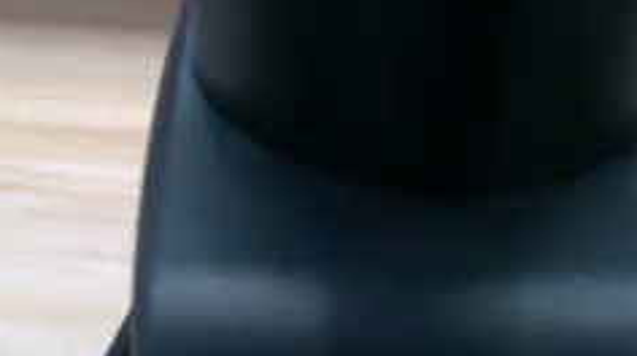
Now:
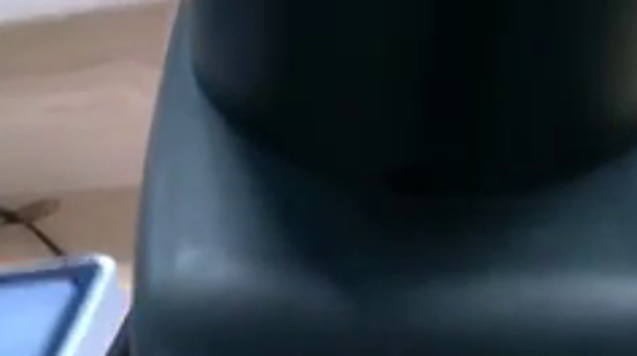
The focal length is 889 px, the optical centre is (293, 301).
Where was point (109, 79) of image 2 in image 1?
out of view
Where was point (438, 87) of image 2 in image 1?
on the gripper
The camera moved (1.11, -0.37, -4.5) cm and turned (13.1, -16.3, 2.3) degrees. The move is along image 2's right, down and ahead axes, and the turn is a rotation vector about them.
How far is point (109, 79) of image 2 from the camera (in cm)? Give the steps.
Same point in image 1: out of view, so can't triangulate
Estimated depth ≈ 64.6 cm
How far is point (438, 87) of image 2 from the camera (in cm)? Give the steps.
Same point in image 1: it moves with the camera, so can't triangulate
Estimated depth ≈ 4.9 cm
